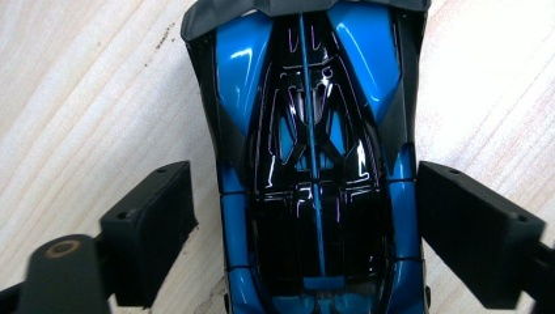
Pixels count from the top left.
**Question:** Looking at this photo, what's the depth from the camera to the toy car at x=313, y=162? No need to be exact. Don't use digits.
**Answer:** Seventy-three millimetres.

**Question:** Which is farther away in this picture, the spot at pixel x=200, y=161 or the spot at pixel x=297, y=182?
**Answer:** The spot at pixel x=200, y=161.

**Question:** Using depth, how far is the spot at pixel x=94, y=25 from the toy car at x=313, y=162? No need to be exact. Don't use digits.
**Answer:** One hundred fourteen millimetres.

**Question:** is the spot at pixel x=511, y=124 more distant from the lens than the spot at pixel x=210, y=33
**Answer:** Yes.

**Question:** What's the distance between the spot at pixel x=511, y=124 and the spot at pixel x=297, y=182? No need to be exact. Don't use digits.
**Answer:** Ninety-two millimetres.

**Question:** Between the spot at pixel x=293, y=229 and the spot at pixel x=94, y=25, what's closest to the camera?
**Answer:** The spot at pixel x=293, y=229.

